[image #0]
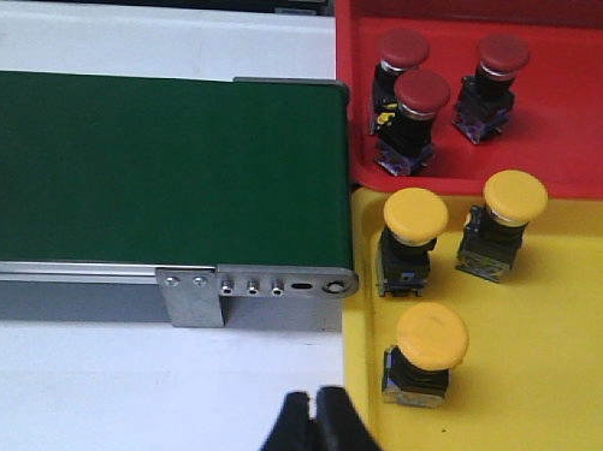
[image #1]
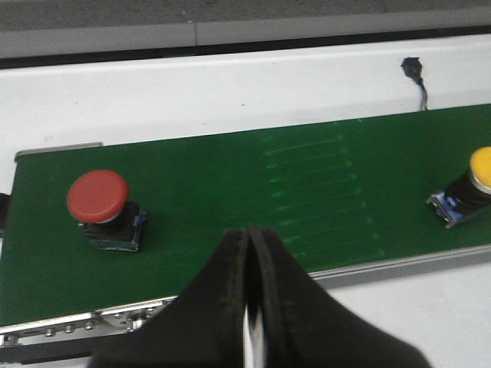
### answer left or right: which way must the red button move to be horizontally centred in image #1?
Right

